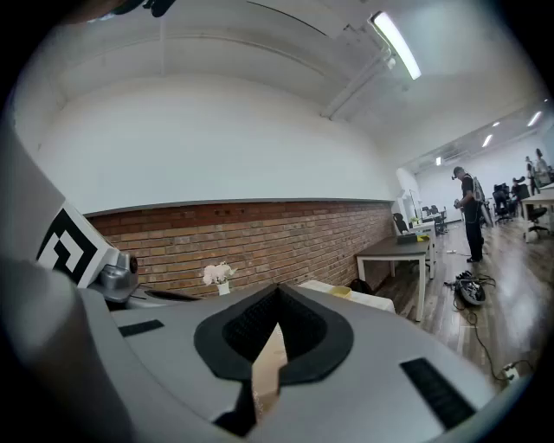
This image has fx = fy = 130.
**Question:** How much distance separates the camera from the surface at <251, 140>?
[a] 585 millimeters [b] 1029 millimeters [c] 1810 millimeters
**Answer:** [b] 1029 millimeters

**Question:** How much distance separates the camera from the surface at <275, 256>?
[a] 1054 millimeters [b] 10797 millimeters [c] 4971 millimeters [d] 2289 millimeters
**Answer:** [a] 1054 millimeters

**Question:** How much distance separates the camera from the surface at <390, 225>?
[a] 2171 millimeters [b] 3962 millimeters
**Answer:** [a] 2171 millimeters

